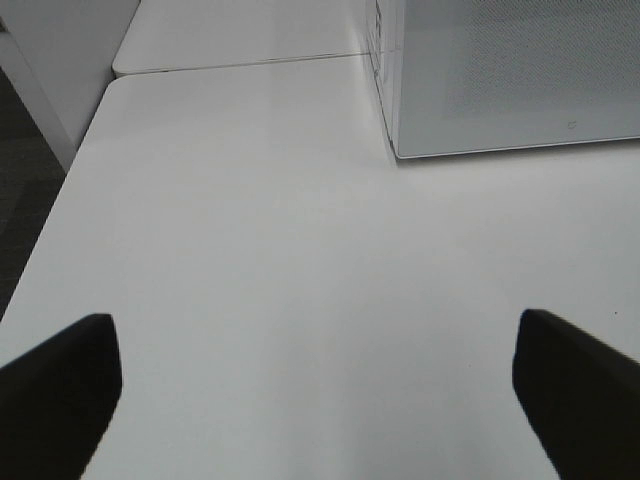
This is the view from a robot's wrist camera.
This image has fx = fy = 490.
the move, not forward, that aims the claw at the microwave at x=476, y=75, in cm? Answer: Shift 14.8 cm to the right and 3.4 cm up.
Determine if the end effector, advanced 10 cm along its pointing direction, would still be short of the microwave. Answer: yep
